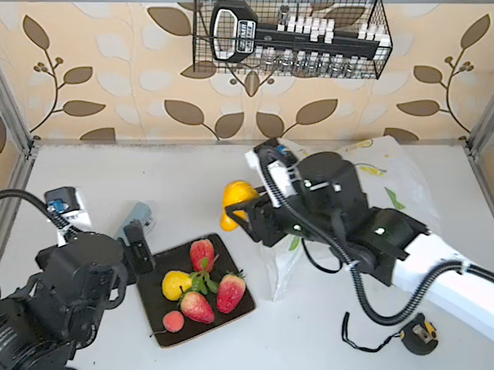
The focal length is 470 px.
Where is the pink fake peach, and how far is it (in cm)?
(174, 320), 88.6 cm
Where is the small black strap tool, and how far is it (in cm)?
(419, 336), 86.9 cm
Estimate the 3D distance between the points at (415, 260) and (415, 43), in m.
0.683
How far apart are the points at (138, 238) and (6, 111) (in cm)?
75.8
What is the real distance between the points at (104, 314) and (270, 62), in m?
0.581
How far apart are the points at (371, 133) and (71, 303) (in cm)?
98.7
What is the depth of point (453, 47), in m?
1.041
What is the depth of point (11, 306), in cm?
47.5
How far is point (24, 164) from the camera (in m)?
1.248
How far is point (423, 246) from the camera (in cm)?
53.7
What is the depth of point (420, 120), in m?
1.213
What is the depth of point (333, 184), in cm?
55.5
